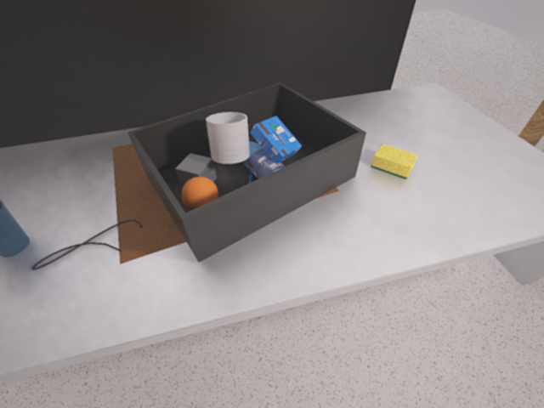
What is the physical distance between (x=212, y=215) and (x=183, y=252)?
0.124m

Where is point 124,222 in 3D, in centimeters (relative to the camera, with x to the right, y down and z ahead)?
(-30.3, 3.8, 58.9)

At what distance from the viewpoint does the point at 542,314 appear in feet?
4.475

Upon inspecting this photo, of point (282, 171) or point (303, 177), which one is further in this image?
point (303, 177)

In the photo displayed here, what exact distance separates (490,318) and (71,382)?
6.240ft

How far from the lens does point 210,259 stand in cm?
52.6

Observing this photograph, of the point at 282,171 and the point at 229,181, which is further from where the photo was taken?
the point at 229,181

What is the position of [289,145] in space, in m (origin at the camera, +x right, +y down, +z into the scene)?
(0.037, -0.124, 0.610)

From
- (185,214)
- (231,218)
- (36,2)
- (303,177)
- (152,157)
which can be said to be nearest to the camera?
(185,214)

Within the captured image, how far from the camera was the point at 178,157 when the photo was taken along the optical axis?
0.703m

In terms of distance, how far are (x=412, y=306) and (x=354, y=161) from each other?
110.5 cm

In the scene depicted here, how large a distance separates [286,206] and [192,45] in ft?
2.354

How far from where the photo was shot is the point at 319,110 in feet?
2.176

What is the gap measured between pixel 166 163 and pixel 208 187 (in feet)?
0.651

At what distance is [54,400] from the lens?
1.174 m

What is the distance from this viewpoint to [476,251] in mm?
524

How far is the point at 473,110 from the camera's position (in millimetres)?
869

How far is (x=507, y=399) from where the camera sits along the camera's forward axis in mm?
1140

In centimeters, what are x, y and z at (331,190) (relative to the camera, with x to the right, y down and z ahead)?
(13.2, -2.9, 64.1)

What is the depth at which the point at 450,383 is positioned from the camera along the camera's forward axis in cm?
118.1

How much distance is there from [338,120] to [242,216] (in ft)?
0.998

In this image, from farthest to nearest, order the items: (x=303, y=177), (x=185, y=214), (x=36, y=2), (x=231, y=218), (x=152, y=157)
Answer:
(x=36, y=2) → (x=152, y=157) → (x=303, y=177) → (x=231, y=218) → (x=185, y=214)
